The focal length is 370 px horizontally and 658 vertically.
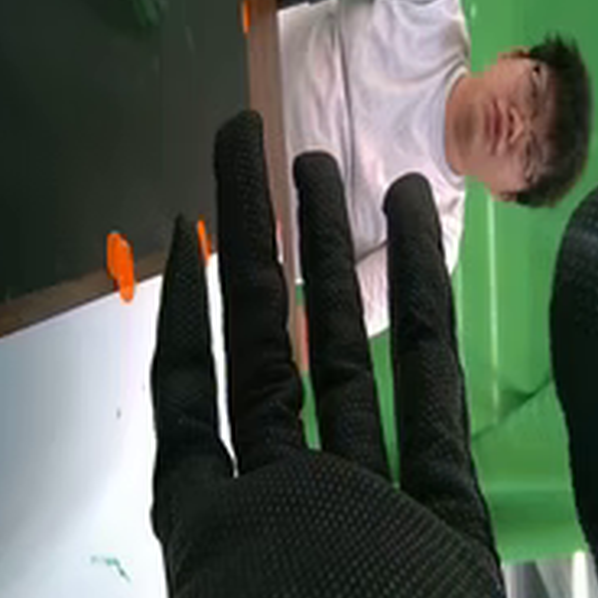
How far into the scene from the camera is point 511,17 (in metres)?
1.232

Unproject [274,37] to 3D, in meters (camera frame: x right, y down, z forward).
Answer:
(-0.031, -0.191, 0.472)

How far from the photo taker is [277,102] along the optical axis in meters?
0.468

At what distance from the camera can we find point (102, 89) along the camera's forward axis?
17.6cm

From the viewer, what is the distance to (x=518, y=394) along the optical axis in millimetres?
1303

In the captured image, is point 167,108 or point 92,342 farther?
point 167,108

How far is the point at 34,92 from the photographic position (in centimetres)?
14.3

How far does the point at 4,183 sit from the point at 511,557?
1.541 metres

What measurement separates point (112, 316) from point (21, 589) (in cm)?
6.9

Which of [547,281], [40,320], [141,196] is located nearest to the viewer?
[40,320]

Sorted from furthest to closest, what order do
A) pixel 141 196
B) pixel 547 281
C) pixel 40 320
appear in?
pixel 547 281, pixel 141 196, pixel 40 320

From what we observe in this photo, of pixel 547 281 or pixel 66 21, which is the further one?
pixel 547 281

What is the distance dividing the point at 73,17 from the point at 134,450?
0.114 m

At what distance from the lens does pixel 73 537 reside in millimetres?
150

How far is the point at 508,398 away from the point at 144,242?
1420 millimetres

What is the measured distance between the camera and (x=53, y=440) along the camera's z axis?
14.4 cm

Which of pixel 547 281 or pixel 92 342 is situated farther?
pixel 547 281

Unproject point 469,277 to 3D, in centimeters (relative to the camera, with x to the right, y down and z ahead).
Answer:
(64.1, -4.5, 134.4)

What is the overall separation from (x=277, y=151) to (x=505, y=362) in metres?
1.189

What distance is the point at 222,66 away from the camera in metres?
0.306

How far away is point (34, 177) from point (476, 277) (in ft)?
4.656

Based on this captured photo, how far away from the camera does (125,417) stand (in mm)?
180

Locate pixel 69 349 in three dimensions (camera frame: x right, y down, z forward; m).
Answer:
(-0.093, 0.011, 0.153)
